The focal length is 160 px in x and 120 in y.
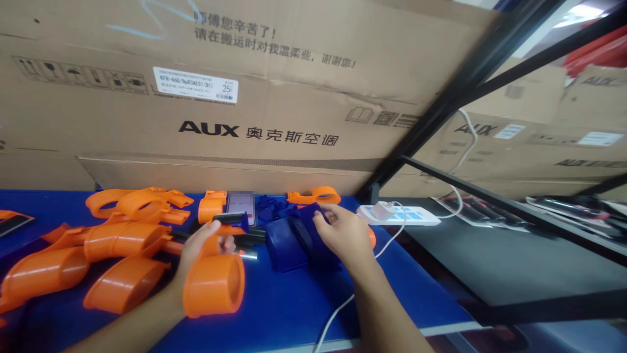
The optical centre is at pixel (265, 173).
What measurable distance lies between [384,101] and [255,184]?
43.8cm

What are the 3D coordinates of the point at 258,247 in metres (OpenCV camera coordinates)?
(-0.016, 0.216, 0.343)

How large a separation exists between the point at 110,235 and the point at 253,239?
0.267 metres

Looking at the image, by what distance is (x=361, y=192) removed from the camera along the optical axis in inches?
21.76

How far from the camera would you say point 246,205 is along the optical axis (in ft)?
1.610

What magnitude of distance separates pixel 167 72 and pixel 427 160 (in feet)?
2.394

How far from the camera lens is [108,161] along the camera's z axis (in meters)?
0.397

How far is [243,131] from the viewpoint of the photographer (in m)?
0.372

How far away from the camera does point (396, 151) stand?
43.8 cm

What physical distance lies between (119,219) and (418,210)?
0.827 meters

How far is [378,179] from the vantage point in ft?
1.673

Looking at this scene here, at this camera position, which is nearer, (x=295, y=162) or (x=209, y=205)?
(x=209, y=205)

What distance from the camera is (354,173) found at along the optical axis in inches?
19.76

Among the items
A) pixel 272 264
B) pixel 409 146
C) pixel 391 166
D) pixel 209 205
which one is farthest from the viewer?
pixel 391 166

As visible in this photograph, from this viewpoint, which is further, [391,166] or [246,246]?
[391,166]

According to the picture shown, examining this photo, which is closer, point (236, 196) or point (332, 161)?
point (332, 161)

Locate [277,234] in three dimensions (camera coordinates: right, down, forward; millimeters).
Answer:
(28, 189, 364)

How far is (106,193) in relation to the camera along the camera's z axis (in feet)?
1.218

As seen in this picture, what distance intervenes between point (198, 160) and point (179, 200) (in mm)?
156

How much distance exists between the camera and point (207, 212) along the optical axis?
0.352 metres

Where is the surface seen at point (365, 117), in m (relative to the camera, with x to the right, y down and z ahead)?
(0.239, -0.175, 0.374)

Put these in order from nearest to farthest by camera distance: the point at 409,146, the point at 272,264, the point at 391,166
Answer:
the point at 272,264, the point at 409,146, the point at 391,166

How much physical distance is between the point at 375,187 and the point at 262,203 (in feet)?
1.266
